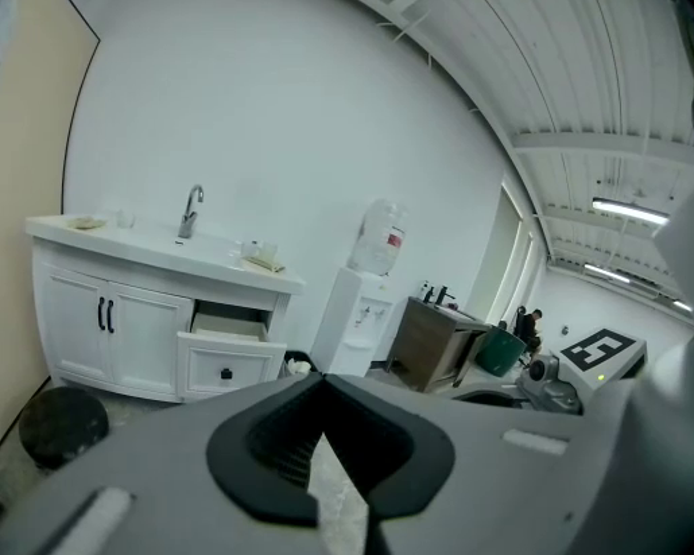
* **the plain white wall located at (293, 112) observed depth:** 0.9 meters
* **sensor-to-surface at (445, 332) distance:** 1.4 meters
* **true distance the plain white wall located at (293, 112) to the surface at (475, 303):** 3.0 meters
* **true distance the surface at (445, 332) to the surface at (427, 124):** 1.6 meters
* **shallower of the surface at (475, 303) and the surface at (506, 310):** the surface at (475, 303)
